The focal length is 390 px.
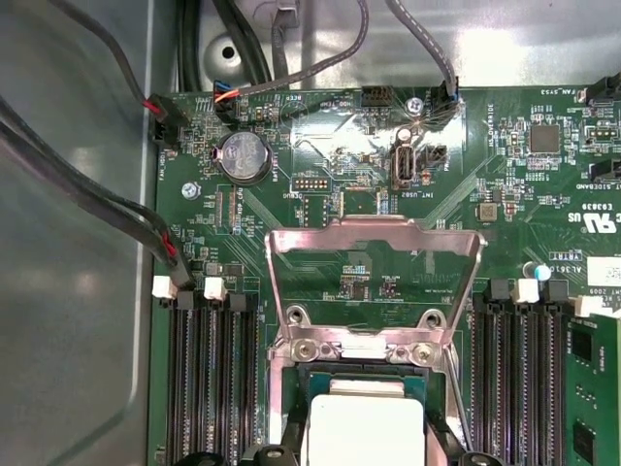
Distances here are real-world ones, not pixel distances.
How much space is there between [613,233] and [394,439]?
0.385ft

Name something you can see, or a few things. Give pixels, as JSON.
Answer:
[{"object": "cpu cover", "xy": [374, 236]}]

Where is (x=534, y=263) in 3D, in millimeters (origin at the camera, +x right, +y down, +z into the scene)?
(89, 11, 153)

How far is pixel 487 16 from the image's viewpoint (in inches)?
6.83

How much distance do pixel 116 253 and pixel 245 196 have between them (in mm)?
55

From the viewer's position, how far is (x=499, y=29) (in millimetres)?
173

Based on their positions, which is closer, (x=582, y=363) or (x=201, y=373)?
(x=582, y=363)

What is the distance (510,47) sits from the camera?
0.172 m

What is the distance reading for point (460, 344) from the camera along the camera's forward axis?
0.501 ft

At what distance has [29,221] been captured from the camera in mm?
105

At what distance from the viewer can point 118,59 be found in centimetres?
13.1

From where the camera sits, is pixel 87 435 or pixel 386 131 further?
pixel 386 131

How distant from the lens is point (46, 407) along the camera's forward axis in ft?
0.366

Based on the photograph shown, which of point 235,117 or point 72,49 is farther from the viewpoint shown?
point 235,117

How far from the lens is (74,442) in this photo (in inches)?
4.87

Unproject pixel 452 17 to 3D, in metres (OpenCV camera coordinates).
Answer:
(0.065, -0.100, 0.175)

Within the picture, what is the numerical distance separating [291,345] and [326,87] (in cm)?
11.5

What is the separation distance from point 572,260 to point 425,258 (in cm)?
5.8
